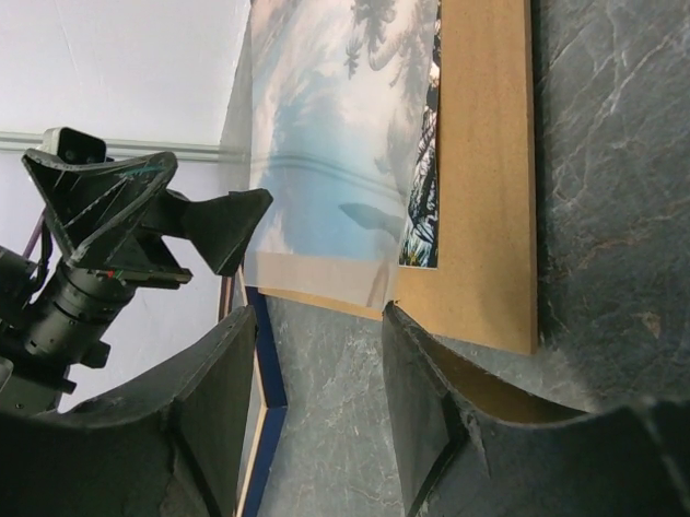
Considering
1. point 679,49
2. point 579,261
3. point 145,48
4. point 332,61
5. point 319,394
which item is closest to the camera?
point 679,49

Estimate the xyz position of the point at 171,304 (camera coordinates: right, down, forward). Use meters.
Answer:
(-0.343, 0.090, 0.913)

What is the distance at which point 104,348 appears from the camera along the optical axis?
0.385m

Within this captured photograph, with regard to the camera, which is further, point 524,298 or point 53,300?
point 53,300

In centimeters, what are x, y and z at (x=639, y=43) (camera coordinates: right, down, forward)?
(6.6, -4.8, 10.9)

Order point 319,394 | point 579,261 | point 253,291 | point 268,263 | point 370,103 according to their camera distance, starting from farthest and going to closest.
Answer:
point 253,291
point 268,263
point 319,394
point 370,103
point 579,261

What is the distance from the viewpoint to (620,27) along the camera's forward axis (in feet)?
0.372

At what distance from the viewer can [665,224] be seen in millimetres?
104

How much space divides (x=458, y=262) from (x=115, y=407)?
0.409 feet

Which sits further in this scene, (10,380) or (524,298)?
(10,380)

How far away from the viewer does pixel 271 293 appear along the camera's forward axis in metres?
0.450

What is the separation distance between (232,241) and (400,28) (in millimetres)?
207

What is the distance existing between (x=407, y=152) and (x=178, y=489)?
0.163m

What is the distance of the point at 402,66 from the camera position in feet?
0.669

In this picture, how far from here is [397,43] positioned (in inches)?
8.20

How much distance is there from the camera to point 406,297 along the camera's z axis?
203mm

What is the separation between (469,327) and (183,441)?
0.112m

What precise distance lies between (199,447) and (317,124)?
26.6cm

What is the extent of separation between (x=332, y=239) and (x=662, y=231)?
0.655 ft

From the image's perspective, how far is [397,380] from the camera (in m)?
0.115

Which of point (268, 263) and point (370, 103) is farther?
point (268, 263)

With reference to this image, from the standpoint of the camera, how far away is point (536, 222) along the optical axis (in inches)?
5.45

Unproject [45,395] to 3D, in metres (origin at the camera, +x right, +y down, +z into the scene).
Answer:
(-0.226, 0.103, 0.343)
